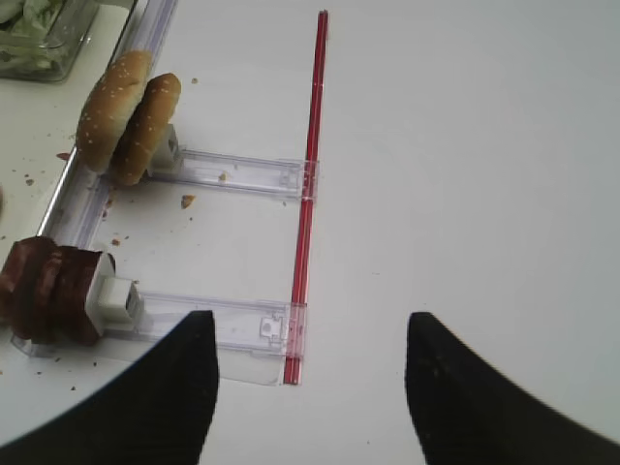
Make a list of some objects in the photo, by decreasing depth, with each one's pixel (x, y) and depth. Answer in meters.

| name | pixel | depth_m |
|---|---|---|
| green lettuce | [34, 19] | 0.429 |
| clear plastic container | [50, 57] | 0.415 |
| white plastic block | [167, 158] | 0.374 |
| clear plastic dispenser rail | [255, 339] | 0.333 |
| red strip | [293, 366] | 0.326 |
| sesame burger bun | [144, 133] | 0.323 |
| sesame burger bun | [105, 116] | 0.301 |
| brown burger patty | [37, 251] | 0.282 |

